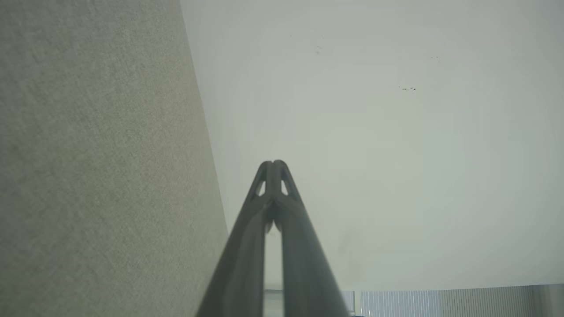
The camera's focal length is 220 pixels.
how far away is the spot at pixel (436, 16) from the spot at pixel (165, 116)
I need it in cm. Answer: 61.6 cm.
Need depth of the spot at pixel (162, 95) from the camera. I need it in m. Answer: 0.257 m.
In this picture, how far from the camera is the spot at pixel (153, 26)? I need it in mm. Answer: 240 mm.
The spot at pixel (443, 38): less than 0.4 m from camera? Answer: No.
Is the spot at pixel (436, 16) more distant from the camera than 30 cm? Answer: Yes.
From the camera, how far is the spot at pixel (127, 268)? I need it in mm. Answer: 192 mm.
